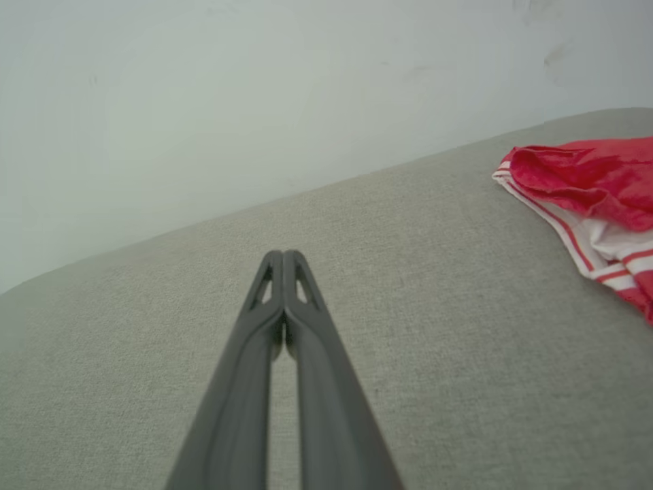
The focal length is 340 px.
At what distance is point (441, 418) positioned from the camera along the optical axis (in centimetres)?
18.2

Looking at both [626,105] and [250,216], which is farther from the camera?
[626,105]

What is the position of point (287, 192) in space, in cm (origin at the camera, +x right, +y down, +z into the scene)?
(-8.1, -10.8, 67.4)

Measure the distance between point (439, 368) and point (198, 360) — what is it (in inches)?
6.88

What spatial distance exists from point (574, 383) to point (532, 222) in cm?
13.4

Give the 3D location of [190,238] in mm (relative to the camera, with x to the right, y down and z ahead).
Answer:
(-195, -10, 457)

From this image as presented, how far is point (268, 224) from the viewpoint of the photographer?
406mm

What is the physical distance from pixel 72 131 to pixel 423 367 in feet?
2.48

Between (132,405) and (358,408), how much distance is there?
25.4 cm

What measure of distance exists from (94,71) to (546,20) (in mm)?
746

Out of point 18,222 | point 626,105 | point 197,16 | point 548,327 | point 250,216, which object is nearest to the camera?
point 548,327

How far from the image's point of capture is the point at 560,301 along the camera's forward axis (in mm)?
217

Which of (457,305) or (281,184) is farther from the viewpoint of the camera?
(281,184)

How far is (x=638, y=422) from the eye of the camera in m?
0.16

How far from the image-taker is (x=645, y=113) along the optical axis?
381mm

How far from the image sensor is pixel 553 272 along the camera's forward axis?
0.770 ft

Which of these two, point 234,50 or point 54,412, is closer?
point 54,412

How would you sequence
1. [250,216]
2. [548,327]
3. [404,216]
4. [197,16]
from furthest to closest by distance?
[197,16]
[250,216]
[404,216]
[548,327]

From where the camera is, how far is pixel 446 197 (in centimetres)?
33.8

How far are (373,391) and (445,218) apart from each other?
0.17m

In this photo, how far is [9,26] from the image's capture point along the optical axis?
0.49m

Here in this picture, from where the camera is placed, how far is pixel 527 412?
0.17 meters

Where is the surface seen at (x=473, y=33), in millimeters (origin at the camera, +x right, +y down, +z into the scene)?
(223, -323, 527)
